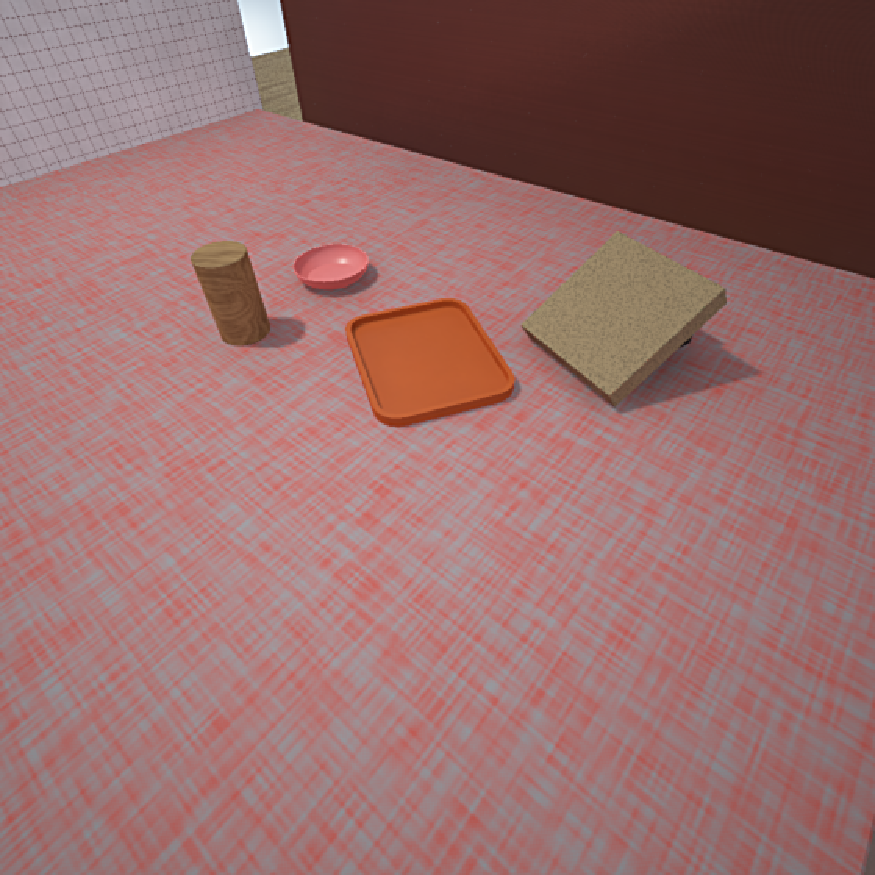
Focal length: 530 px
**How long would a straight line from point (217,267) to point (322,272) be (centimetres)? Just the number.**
16.1

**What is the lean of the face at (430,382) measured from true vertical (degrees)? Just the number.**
90

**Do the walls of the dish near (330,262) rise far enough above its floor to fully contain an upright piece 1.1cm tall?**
Yep

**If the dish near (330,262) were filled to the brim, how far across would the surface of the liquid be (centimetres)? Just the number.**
7.9

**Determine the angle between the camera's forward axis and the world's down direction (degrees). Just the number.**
43

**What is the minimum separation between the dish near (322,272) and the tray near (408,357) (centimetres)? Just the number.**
5.9

